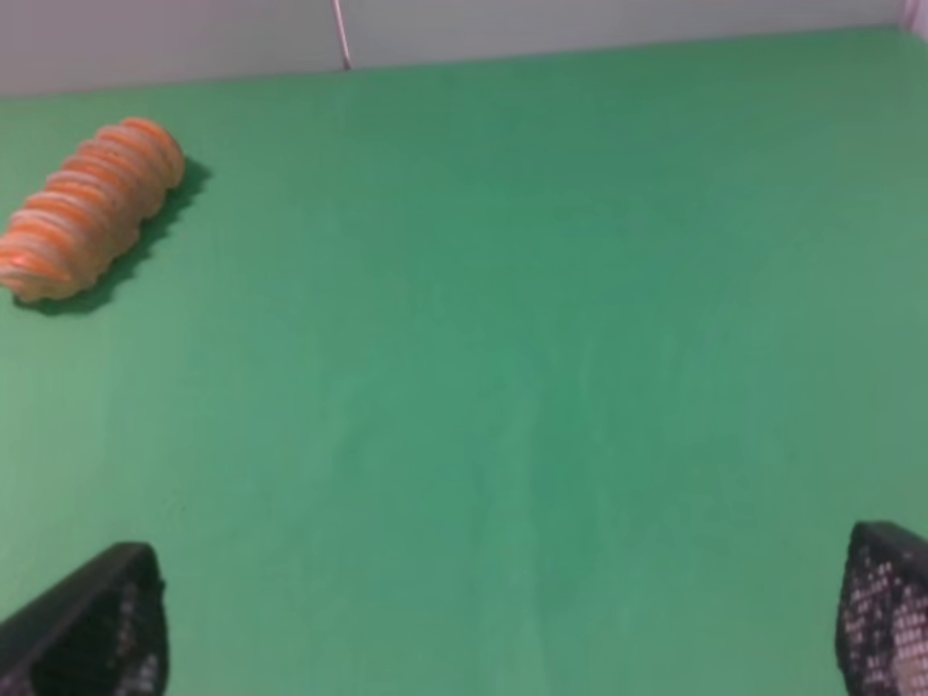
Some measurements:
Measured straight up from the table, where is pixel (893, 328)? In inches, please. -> 0.0 inches
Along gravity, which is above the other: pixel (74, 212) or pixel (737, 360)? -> pixel (74, 212)
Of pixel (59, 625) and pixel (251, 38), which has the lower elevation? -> pixel (251, 38)
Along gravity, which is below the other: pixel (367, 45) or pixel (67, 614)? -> pixel (367, 45)
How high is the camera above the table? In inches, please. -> 13.5 inches
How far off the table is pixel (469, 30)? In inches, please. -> 1.0 inches
